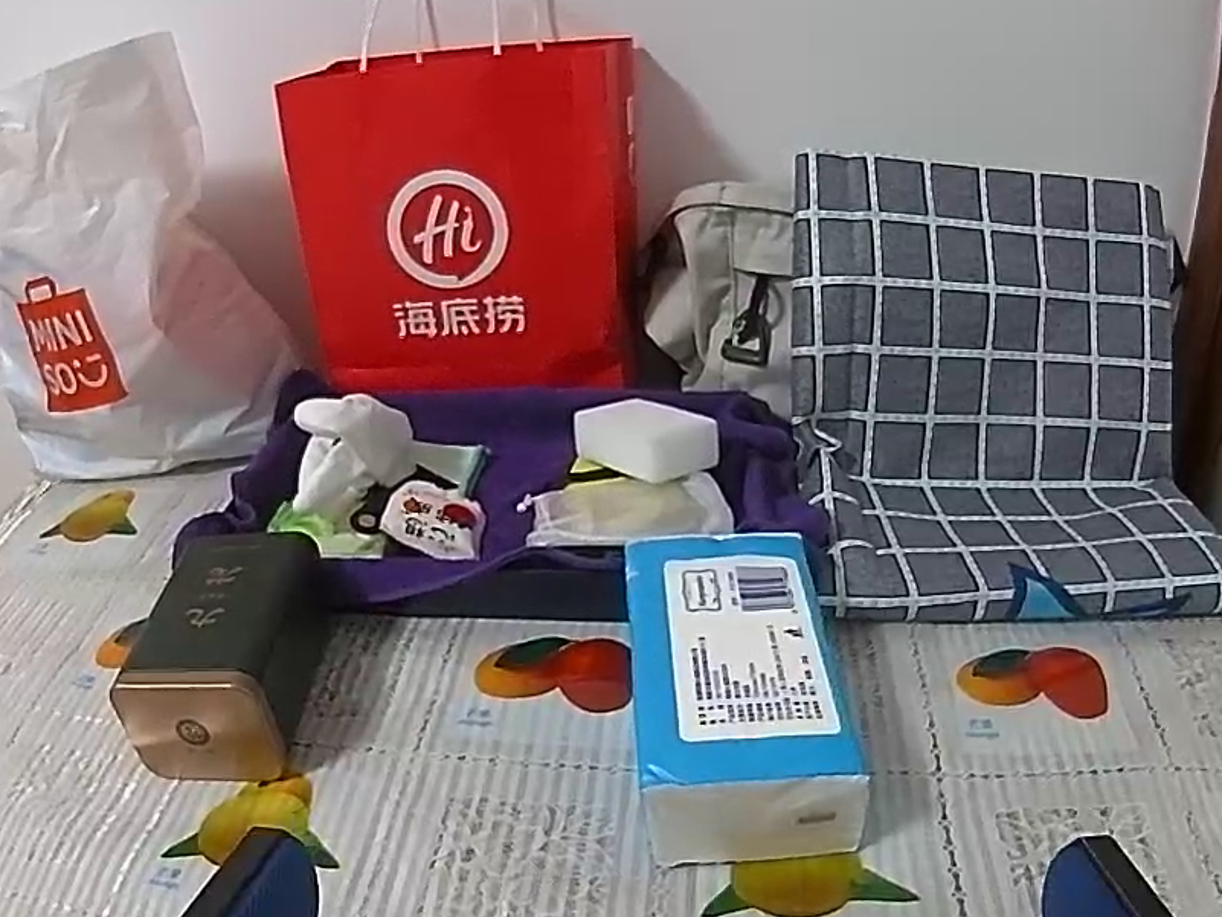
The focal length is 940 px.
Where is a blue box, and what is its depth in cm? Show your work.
Location: (751, 765)
Endpoints: (633, 706), (843, 687)
Size in the image = sqrt((843 - 633)^2 + (706 - 687)^2) = 211 px
Actual size: about 8.7 cm
Depth = focal length * actual size / size in the image = 940 * 8.7 / 211 = 38.8 cm
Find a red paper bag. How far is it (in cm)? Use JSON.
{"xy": [463, 193], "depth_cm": 57.4}
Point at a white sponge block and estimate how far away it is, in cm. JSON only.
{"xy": [649, 441], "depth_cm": 52.9}
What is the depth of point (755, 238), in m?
0.598
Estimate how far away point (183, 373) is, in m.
0.581
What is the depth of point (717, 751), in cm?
35.8
